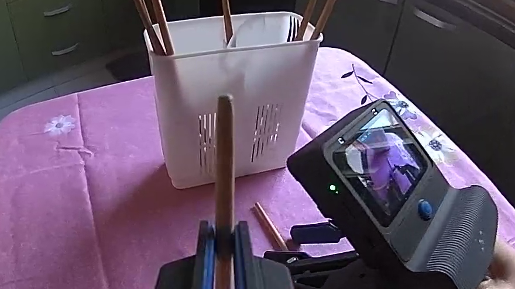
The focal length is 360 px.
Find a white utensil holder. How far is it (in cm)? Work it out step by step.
Position in the image: (265, 82)
Endpoints: (156, 108), (309, 83)
Size in the image = √((309 - 156)² + (108 - 83)²) = 155 px
Physical size ≈ 13.7 cm
Distance = focal length × physical size / size in the image = 360 × 13.7 / 155 = 31.8 cm
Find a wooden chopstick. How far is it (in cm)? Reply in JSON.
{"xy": [165, 37], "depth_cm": 24.9}
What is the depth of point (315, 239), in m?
0.30
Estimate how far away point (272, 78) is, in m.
0.30
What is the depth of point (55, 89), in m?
1.74
